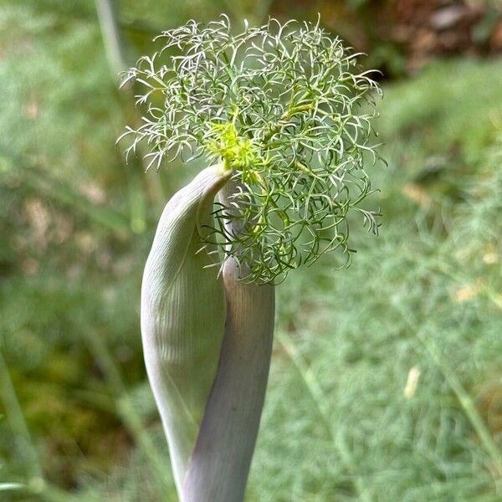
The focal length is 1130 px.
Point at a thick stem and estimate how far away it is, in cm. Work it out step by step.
Pixel: (233, 391)
Endpoints: (216, 499), (233, 186)
Size in pixels = √((233 − 216)² + (499 − 186)²) = 313 px
Physical size ≈ 10.3 cm
Depth = focal length × physical size / size in pixels = 1130 × 10.3 / 313 = 37.2 cm
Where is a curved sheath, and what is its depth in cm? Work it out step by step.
Pixel: (183, 317)
Endpoints: (178, 490), (196, 176)
Size in pixels = √((196 − 178)² + (490 − 176)²) = 315 px
Physical size ≈ 9.7 cm
Depth = focal length × physical size / size in pixels = 1130 × 9.7 / 315 = 34.8 cm
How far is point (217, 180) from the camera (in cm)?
31.7
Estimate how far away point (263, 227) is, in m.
0.331
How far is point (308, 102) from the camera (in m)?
0.344
